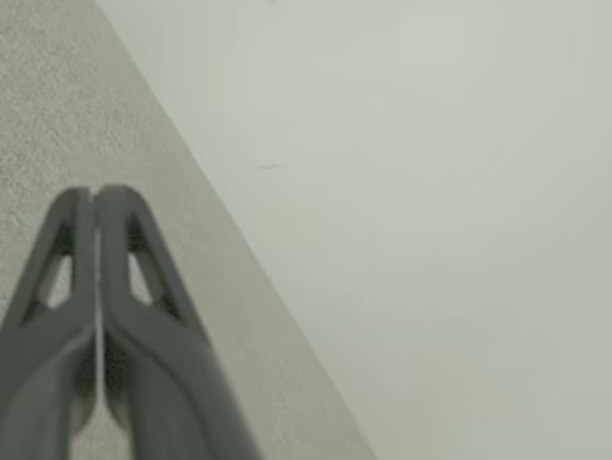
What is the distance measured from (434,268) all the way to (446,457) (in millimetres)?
289

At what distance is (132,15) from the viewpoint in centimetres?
59.9

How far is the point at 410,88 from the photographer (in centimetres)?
67.3

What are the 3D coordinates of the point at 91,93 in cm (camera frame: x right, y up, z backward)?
(-8.7, 5.5, -30.3)

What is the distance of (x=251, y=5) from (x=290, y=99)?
0.096 m

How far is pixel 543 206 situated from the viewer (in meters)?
0.755

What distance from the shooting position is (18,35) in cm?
25.8

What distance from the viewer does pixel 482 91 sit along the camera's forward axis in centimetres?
67.8

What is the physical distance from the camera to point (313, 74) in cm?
65.5

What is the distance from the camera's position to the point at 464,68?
2.179 feet

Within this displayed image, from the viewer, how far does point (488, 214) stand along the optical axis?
0.759 metres

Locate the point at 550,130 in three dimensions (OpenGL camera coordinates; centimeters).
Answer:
(19.8, 8.6, -70.2)

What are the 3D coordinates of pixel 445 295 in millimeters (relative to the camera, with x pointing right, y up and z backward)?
(128, -61, -825)

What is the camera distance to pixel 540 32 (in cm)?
64.7
